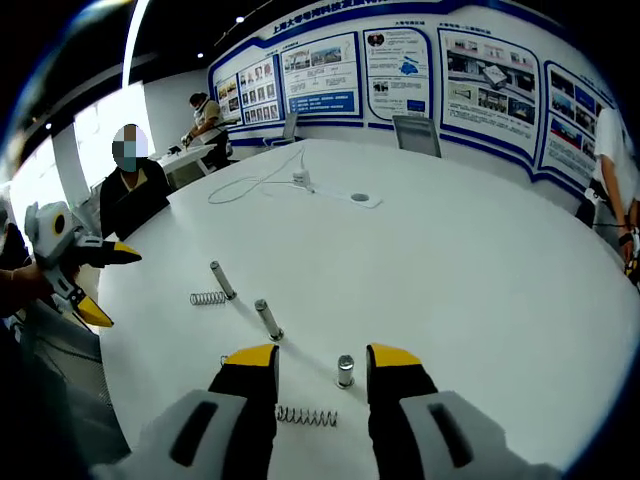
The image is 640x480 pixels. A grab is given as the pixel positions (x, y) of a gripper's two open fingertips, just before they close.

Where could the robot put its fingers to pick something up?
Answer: [[251, 329], [287, 314]]

